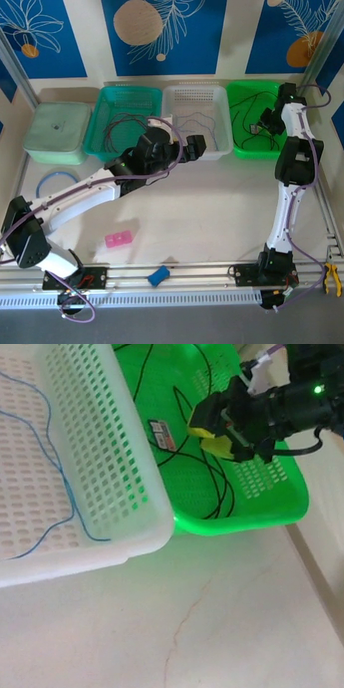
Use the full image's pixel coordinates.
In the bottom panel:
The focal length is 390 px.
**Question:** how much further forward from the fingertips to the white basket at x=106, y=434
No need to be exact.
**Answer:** about 32 cm

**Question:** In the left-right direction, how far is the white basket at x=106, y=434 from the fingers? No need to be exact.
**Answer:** left 8 cm

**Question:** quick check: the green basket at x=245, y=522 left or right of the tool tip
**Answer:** right

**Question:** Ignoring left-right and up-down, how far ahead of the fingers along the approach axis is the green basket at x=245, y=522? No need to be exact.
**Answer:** about 29 cm

